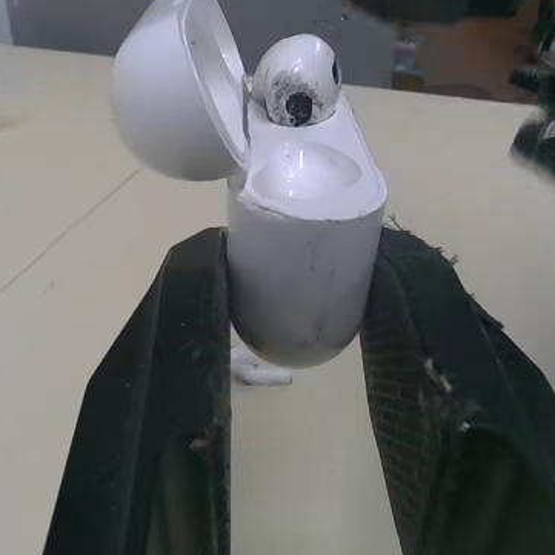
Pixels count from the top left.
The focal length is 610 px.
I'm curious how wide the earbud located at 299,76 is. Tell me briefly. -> roughly 1.2 cm
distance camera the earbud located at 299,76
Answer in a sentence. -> It's 8.4 cm away.
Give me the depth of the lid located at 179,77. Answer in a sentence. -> I'd estimate 7.1 cm.
